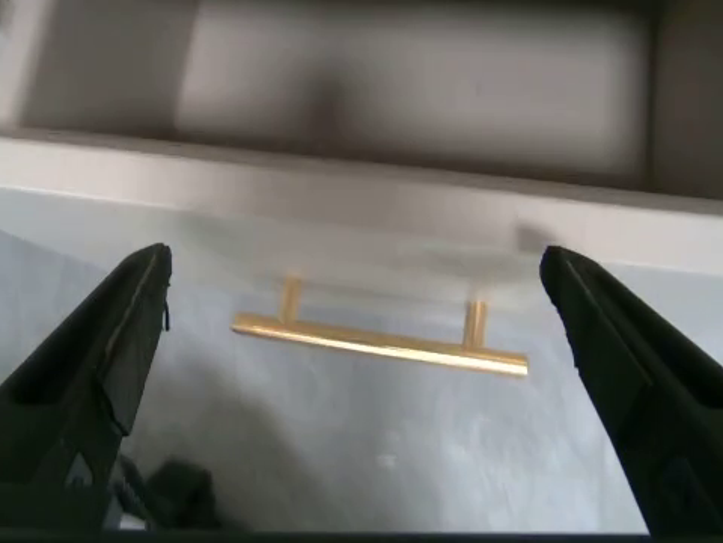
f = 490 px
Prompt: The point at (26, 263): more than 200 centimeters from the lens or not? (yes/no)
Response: no

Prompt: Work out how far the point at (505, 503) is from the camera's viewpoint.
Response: 65.1 centimeters

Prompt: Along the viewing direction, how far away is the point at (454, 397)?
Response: 68.2 centimeters

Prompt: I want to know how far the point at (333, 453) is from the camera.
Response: 66.4 centimeters

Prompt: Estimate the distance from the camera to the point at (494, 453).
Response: 66.5 centimeters

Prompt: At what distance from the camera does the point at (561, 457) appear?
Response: 66.5 centimeters

